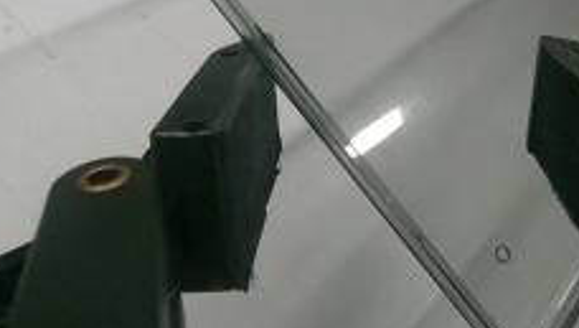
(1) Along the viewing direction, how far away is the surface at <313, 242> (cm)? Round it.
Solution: About 14 centimeters.
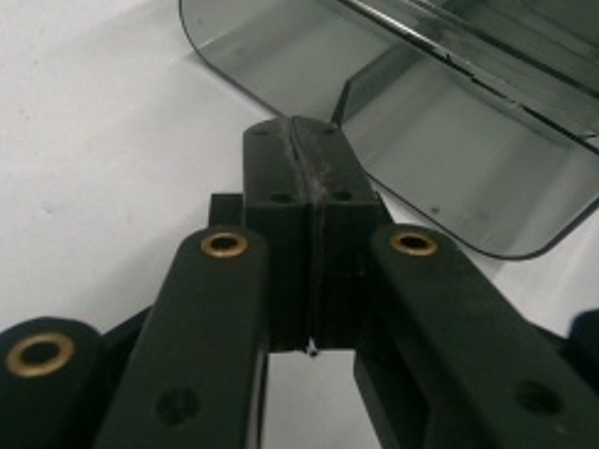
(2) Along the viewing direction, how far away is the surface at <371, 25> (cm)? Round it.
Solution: About 12 centimeters.
